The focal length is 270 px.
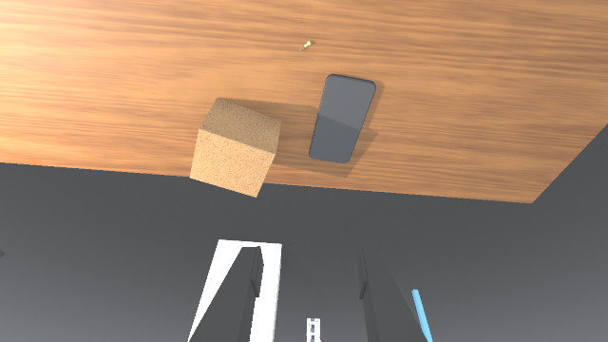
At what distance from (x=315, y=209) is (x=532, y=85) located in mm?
1361

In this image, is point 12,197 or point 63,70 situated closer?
point 63,70

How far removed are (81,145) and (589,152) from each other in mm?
1975

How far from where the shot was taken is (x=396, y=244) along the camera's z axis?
1.89 metres

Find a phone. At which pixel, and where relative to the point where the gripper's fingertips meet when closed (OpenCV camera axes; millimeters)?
(340, 117), offset (52, -120, 281)

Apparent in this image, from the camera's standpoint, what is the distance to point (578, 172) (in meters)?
1.42

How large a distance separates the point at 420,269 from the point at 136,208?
80.74 inches

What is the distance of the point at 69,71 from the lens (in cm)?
38.2

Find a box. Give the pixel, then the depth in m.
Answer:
(235, 147), 0.355 m

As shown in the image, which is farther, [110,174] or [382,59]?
[110,174]

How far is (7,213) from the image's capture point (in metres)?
1.78

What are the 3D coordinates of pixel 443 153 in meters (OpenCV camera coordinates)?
(0.234, -0.030, 0.458)

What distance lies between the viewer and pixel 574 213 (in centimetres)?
162.6

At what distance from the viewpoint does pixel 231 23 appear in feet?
1.10

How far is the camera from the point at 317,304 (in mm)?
2568

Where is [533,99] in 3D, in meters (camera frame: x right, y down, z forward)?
(0.328, -0.103, 0.390)

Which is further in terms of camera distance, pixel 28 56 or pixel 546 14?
pixel 28 56

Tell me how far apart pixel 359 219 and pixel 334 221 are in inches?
6.13

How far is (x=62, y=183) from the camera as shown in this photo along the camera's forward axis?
1579mm
